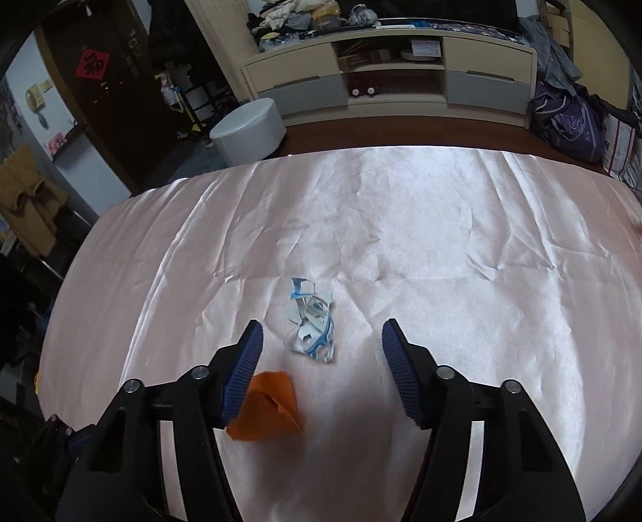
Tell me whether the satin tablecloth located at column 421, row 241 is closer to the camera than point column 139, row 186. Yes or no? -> yes
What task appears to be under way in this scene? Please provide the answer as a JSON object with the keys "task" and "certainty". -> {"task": "handling small items on a cloth-covered surface with a gripper", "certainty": "moderate"}
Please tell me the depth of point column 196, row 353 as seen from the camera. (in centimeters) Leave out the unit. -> 16.3
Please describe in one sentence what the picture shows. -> The picture shows a black two-fingered gripper with blue pads above a surface covered in shiny pale pink fabric, on which lie an orange cloth and a crumpled clear and blue plastic item, with a furnished room behind.
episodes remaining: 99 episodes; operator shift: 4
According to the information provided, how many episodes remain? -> 99 episodes
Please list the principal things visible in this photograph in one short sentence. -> A shiny pale pink cloth, an orange cloth, a crumpled clear and blue plastic item, two gripper fingers, a long low cabinet, a white stool, bags and a door are visible.
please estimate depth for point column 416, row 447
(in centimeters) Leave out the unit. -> 9.7
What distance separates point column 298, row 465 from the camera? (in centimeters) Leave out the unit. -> 10.6
